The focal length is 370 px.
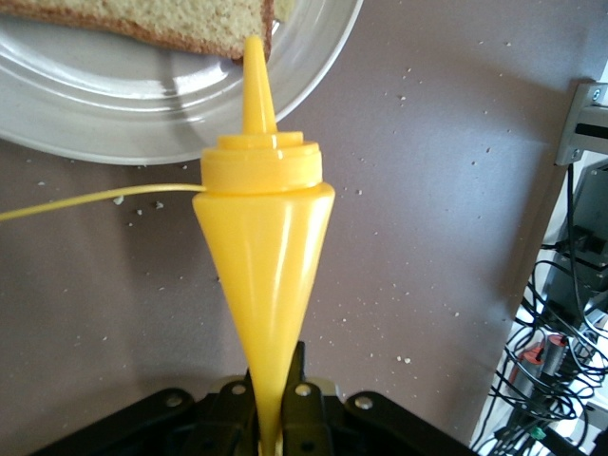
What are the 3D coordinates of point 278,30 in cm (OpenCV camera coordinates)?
(-1.3, -9.4, 17.3)

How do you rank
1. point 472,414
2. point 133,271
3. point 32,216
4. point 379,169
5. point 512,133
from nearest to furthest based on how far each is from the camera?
1. point 32,216
2. point 133,271
3. point 379,169
4. point 512,133
5. point 472,414

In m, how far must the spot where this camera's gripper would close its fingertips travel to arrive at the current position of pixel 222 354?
0.097

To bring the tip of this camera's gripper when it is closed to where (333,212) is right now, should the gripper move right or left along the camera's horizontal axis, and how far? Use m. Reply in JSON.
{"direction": "right", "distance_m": 0.029}

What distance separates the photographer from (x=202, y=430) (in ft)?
0.301

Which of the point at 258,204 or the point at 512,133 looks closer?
the point at 258,204

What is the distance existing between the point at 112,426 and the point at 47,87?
0.400 ft

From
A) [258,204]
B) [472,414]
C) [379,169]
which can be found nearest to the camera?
[258,204]

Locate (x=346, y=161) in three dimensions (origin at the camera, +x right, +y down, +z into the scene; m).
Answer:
(0.026, -0.045, 0.239)

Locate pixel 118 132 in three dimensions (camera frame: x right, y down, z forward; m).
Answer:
(-0.078, -0.040, 0.151)

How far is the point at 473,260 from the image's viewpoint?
38.2 cm

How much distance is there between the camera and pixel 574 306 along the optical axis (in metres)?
0.526

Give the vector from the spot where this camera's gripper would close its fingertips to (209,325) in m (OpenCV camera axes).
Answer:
(-0.050, 0.001, 0.067)

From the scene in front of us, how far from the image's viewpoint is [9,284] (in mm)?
163

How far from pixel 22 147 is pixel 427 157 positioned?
9.69 inches

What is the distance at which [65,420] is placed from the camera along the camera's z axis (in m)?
0.202

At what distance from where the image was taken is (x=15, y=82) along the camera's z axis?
130mm

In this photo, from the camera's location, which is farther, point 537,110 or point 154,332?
point 537,110

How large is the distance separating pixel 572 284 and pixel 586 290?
1.7 centimetres

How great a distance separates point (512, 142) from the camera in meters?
0.333

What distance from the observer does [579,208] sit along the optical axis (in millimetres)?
464

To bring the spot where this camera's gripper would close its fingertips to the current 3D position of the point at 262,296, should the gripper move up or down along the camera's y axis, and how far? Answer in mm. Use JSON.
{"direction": "up", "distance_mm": 40}

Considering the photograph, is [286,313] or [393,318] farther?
[393,318]

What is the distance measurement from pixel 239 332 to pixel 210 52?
0.368 ft

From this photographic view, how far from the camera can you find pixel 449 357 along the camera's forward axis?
0.444m

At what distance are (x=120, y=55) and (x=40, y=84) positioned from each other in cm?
3.1

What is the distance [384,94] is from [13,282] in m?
0.224
